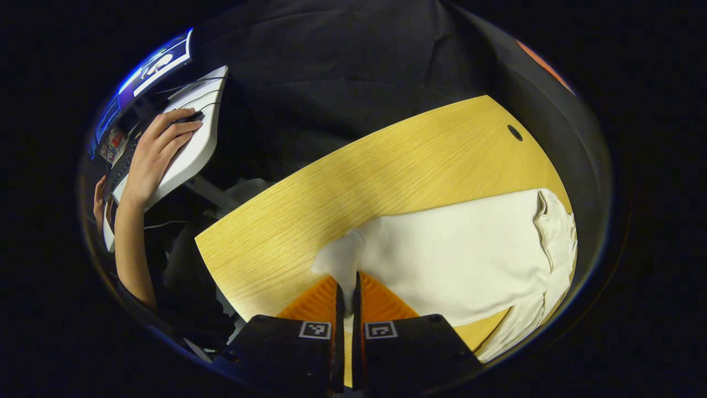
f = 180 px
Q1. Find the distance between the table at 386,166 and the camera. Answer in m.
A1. I'd say 0.188 m.

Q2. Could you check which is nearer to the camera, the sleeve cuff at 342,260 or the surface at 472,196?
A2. The sleeve cuff at 342,260 is nearer the lens.

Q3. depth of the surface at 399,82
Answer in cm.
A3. Estimated at 48.2 cm.

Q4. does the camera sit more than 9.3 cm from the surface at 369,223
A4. Yes

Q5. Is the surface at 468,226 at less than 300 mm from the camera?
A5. Yes

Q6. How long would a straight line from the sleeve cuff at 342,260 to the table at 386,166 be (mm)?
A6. Looks like 121 mm.

